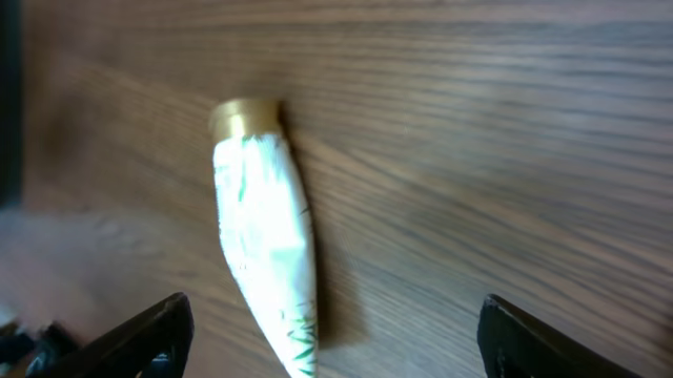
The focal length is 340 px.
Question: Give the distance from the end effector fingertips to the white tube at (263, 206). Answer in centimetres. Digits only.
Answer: 13.4

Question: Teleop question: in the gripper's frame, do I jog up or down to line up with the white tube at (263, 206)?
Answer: down

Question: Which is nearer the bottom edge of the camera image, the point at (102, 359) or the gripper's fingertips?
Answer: the point at (102, 359)

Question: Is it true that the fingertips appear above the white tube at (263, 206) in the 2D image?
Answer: no

